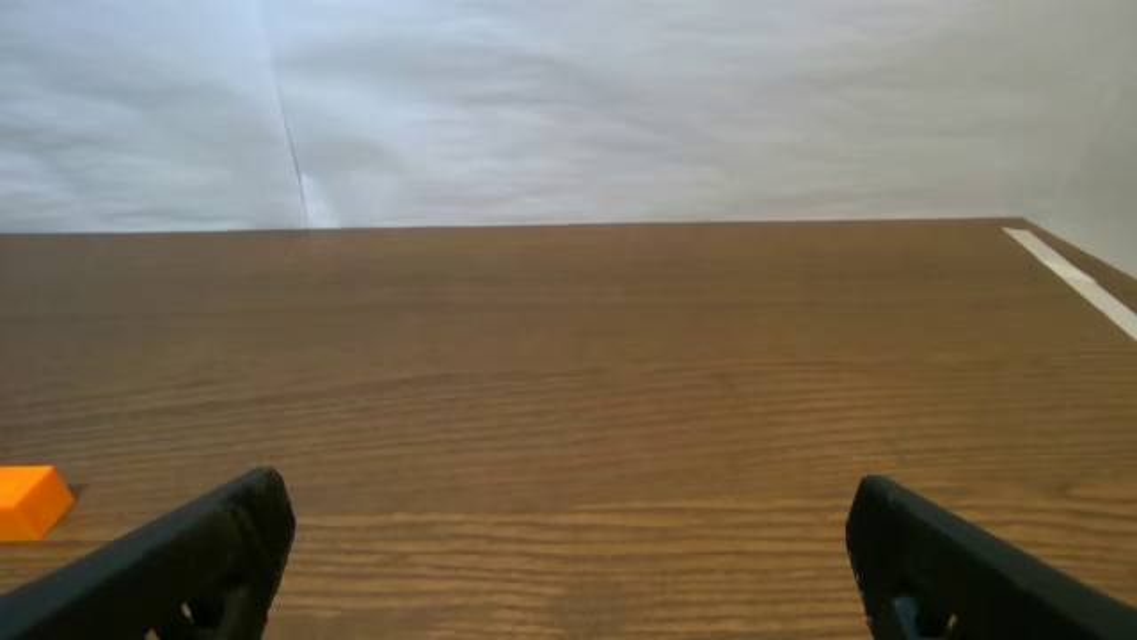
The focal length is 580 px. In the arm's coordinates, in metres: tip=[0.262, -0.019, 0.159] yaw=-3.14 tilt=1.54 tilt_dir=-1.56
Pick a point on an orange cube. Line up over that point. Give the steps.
Orange cube: at (38, 498)
Where the gripper would land: below the picture
Offset right in the picture ~ -0.271 m
Offset up in the picture ~ 0.132 m
Picture right, in the arm's axes = (cos(yaw), sin(yaw)) = (cos(-3.14), sin(-3.14)) = (-1.000, -0.002)
Picture up, in the arm's axes = (-sin(yaw), cos(yaw)) = (0.002, -1.000)
Move = offset right * picture right + offset up * picture up = -0.271 * (-1.000, -0.002) + 0.132 * (0.002, -1.000) = (0.271, -0.131) m
New position = tip + move = (0.262, -0.019) + (0.271, -0.131) = (0.533, -0.150) m
Distance to move = sqrt(0.271**2 + (-0.131)**2) = 0.301 m
Lined up to begin with (within 0.02 m)? 0.301 >= 0.02, so no
